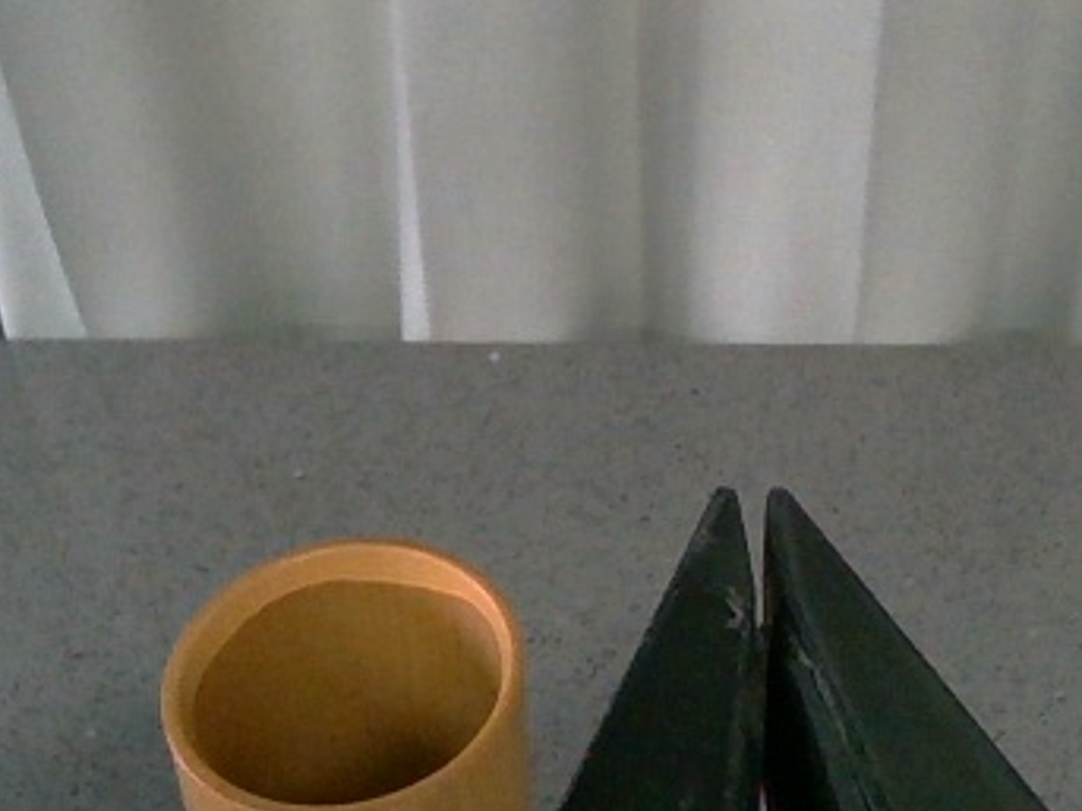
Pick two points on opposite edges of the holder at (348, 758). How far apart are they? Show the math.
Actual span ≈ 7.8 cm
Opposite edges: (175, 762), (528, 762)
Span in the image = 528 − 175 = 353 px
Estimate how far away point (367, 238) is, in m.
0.64
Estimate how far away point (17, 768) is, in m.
0.42
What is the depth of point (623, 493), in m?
0.53
